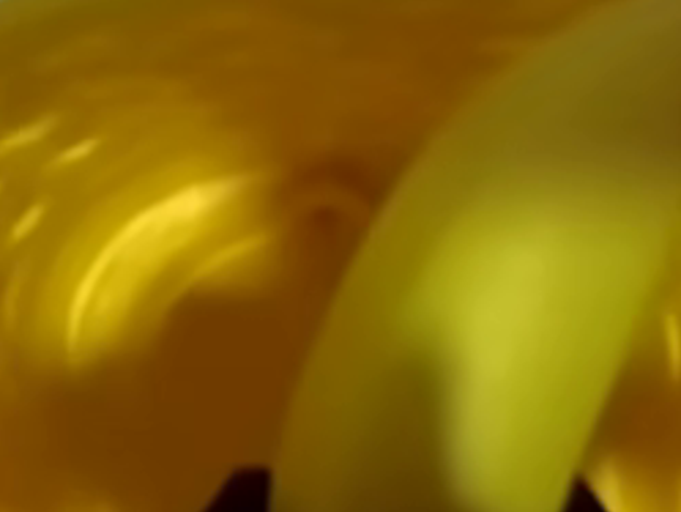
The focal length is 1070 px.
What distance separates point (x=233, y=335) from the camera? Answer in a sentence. In this image, the depth of point (x=233, y=335) is roughly 224 millimeters.
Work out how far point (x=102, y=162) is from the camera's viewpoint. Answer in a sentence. Point (x=102, y=162) is at a depth of 199 millimeters.
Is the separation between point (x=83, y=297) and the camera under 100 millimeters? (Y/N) N.
